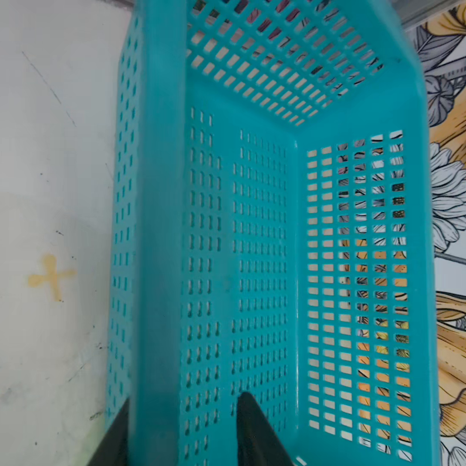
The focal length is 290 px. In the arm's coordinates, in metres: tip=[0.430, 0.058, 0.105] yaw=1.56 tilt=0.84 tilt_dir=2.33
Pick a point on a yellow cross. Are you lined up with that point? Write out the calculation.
Yellow cross: pixel (36, 279)
Going straight down, the gripper lands at: (86, 354)
Offset right in the picture ≈ -0.027 m
Offset up in the picture ≈ 0.040 m
Picture right, in the arm's axes = (cos(yaw), sin(yaw)) = (cos(1.56), sin(1.56)) = (0.011, 1.000)
Picture up, in the arm's axes = (-sin(yaw), cos(yaw)) = (-1.000, 0.011)
Move = offset right × picture right + offset up × picture up = -0.027 × (0.011, 1.000) + 0.040 × (-1.000, 0.011) = (-0.040, -0.027) m
Goal = tip + move = (0.430, 0.058) + (-0.040, -0.027) = (0.390, 0.031) m
Length of the move = √((-0.040)² + (-0.027)²) = 0.048 m
Lined up (within 0.02 m)? 0.048 ≥ 0.02, so no
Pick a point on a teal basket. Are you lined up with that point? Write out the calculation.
Teal basket: pixel (273, 295)
Going straight down, the gripper lands at: (86, 354)
Offset right in the picture ≈ 0.150 m
Offset up in the picture ≈ 0.025 m
Picture right, in the arm's axes = (cos(yaw), sin(yaw)) = (cos(1.56), sin(1.56)) = (0.011, 1.000)
Picture up, in the arm's axes = (-sin(yaw), cos(yaw)) = (-1.000, 0.011)
Move = offset right × picture right + offset up × picture up = 0.150 × (0.011, 1.000) + 0.025 × (-1.000, 0.011) = (-0.023, 0.150) m
Goal = tip + move = (0.430, 0.058) + (-0.023, 0.150) = (0.407, 0.208) m
Length of the move = √((-0.023)² + 0.150²) = 0.152 m
Lined up (within 0.02 m)? 0.152 ≥ 0.02, so no
